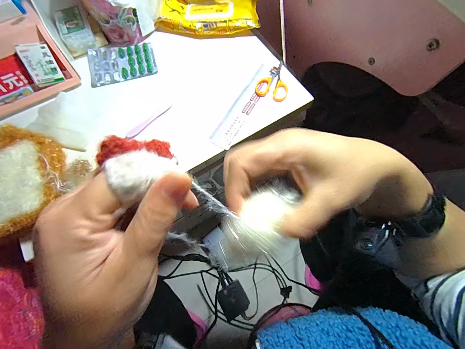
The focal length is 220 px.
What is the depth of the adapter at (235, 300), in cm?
68.5
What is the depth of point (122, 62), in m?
0.407
